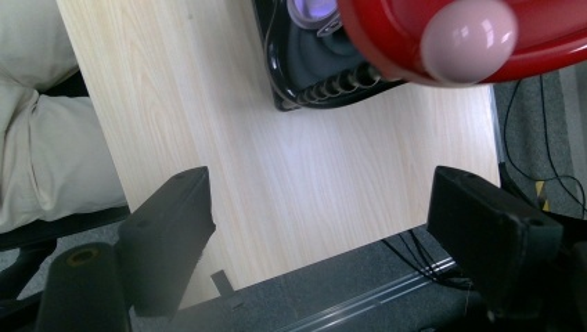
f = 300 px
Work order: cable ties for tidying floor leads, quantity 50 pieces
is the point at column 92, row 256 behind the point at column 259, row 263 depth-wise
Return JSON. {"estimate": false}
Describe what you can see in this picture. A light wood-grain table is seen from above, with a black tray holding a few items and a shiny round object near a larger glossy one at the top right. Dark gripper fingers reach in from both sides at the bottom. A person in pale trousers sits at the left, and cables lie on the grey carpet.
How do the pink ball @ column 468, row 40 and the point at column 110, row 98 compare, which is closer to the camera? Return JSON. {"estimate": "pink ball @ column 468, row 40"}
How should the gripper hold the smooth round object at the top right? Gently, from opposite sides.
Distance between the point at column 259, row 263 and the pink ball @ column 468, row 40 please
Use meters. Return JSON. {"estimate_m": 0.425}
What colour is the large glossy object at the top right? It is red.
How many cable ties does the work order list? 50 pieces
